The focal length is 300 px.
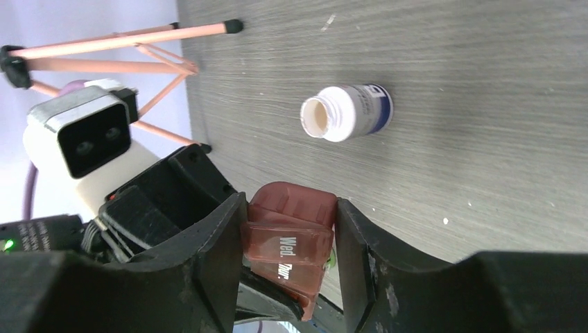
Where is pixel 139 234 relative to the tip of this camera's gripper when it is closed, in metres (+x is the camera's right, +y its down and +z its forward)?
(-0.083, 0.020, 0.014)

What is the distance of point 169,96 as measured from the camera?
72.9 cm

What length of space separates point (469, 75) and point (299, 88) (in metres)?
0.20

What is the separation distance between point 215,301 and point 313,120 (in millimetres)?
199

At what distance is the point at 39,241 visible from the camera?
0.668 ft

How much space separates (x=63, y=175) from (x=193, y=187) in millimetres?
72

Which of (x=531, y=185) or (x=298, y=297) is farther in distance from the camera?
(x=531, y=185)

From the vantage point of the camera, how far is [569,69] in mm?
194

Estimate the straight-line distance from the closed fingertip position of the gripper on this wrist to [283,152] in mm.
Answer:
301

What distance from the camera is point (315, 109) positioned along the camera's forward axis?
0.26m

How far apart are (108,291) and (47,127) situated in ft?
0.50

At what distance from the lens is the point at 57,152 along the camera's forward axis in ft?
0.52

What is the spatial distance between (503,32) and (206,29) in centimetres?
37.5

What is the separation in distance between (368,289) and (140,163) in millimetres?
178

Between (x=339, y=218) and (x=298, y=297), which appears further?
(x=298, y=297)

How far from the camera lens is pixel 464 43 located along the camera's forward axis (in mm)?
236

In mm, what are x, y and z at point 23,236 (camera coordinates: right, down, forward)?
(-184, 46, 200)

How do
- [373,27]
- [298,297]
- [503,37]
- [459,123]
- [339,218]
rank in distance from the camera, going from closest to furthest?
[339,218] → [298,297] → [503,37] → [459,123] → [373,27]

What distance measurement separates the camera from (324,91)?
26.9cm

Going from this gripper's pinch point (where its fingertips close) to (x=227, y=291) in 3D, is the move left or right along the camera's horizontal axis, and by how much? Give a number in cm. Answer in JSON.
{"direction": "left", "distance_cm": 2.0}

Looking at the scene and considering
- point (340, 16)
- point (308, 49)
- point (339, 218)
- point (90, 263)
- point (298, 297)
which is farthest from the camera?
point (308, 49)

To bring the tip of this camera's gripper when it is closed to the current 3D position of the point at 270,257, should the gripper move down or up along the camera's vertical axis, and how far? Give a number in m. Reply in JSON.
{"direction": "down", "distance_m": 0.024}

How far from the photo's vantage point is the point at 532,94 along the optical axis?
21.1 centimetres

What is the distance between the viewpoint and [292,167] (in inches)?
17.25

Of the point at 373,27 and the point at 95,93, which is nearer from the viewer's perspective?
the point at 95,93

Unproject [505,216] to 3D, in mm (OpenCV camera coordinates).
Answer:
(170, 39, 241)

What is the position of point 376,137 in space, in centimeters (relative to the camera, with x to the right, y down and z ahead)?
(8.6, -3.2, 31.8)
